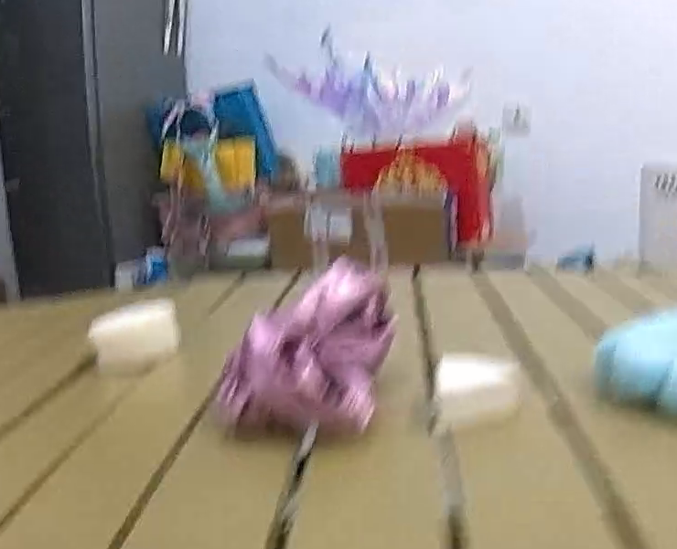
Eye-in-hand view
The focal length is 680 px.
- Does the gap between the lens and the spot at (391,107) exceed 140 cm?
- Yes.
